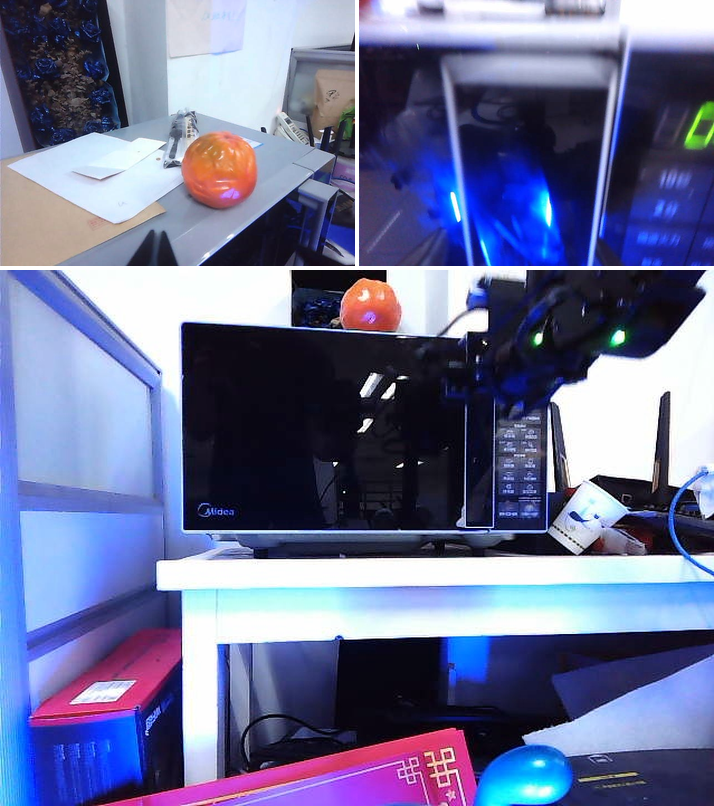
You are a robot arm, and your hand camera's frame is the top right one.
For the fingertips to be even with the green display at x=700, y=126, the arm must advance 0.5 in.
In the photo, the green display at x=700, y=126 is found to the right of the gripper.
